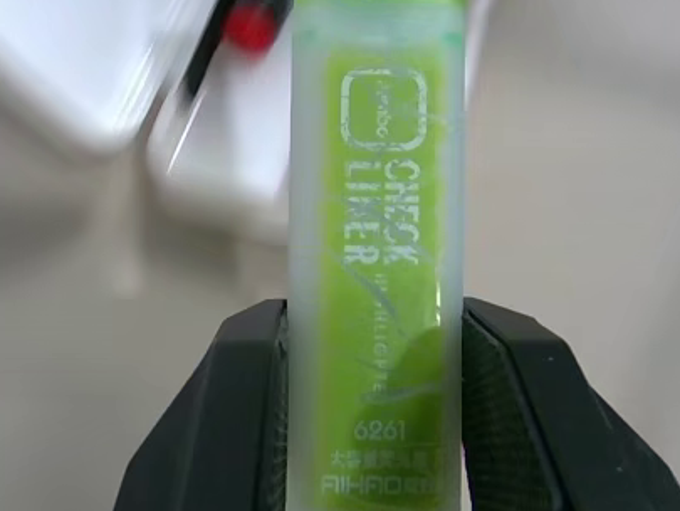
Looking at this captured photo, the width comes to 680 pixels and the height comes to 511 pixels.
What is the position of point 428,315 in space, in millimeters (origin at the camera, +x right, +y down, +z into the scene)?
(11, 8, 86)

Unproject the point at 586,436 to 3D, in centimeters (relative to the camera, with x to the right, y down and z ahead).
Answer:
(2.3, 1.7, 6.3)

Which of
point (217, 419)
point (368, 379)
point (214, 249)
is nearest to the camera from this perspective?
point (217, 419)

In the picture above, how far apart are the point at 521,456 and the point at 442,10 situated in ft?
0.191

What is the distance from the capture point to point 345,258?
0.087 metres

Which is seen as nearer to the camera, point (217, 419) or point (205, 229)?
point (217, 419)

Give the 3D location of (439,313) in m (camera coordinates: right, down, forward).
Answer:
(0.013, 0.008, 0.087)

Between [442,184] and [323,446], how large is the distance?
3.8cm

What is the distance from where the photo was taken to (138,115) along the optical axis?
0.196 meters

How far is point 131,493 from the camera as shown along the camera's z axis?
0.197ft

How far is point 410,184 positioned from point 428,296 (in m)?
0.015

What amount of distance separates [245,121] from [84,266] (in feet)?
0.208

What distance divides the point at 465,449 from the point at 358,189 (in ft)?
0.122

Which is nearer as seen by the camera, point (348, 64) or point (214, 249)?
point (348, 64)

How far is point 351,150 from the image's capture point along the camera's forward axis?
88 millimetres

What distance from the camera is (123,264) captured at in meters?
0.185

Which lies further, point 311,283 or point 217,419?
point 311,283

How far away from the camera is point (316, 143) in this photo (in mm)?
89

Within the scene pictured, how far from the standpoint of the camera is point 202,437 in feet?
0.209

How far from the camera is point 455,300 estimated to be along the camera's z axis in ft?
0.287

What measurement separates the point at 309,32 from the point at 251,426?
5.3cm

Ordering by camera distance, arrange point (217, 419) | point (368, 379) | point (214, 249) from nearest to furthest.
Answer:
point (217, 419)
point (368, 379)
point (214, 249)

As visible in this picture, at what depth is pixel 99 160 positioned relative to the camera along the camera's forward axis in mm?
200
